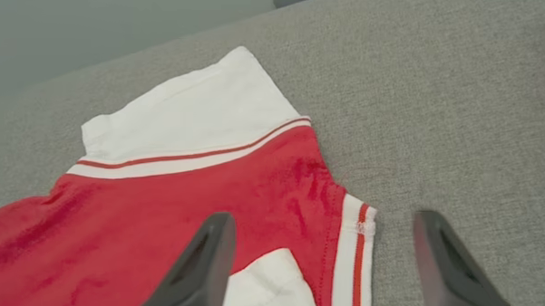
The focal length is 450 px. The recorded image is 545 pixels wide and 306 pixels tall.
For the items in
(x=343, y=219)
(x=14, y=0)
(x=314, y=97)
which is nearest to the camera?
(x=343, y=219)

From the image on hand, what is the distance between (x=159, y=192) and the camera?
0.27 m

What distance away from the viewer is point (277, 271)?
0.19m

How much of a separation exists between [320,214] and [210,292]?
0.13 metres

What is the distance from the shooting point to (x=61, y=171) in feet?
1.05

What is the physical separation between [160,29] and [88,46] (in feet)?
0.42

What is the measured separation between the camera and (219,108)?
29.6 centimetres

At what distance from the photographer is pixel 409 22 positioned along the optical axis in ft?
0.98

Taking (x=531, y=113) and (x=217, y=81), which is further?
(x=217, y=81)

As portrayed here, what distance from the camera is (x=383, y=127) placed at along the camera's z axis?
0.24 metres

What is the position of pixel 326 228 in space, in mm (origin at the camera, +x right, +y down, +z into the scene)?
(25, 35, 204)

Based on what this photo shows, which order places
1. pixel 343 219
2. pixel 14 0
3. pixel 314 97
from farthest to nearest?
pixel 14 0
pixel 314 97
pixel 343 219

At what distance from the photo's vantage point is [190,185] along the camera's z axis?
0.851 feet

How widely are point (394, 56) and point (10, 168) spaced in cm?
29.3

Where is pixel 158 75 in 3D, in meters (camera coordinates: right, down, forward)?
(-0.091, -0.062, 0.373)

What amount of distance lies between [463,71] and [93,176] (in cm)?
23.3

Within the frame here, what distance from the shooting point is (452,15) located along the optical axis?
28.7 centimetres

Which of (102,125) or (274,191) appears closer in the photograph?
(274,191)

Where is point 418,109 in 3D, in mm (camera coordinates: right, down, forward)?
(79, -23, 239)

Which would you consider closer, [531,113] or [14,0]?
[531,113]

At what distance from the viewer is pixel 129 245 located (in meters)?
0.25

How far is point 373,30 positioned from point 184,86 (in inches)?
5.40

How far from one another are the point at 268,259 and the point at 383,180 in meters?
0.07
